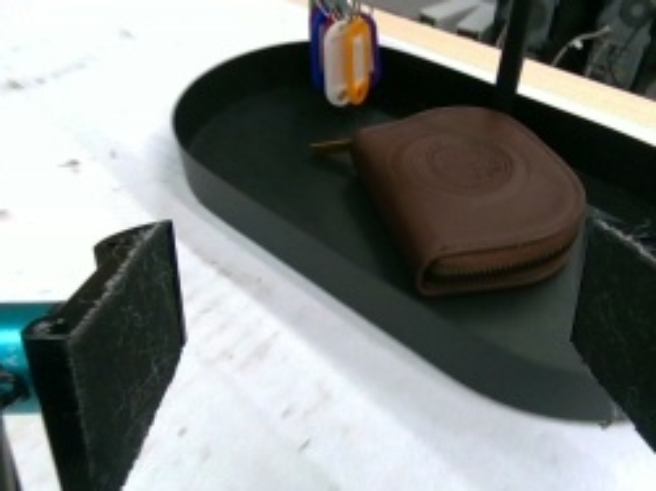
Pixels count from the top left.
15 centimetres wide hole, the pouch pass or not
Write 1 for yes and 0 for no.
1

The tray — depth? (Unit: centimeters)
Approx. 18.9 centimetres.

Do you think the pouch or the key tags is closer to the camera?
The pouch.

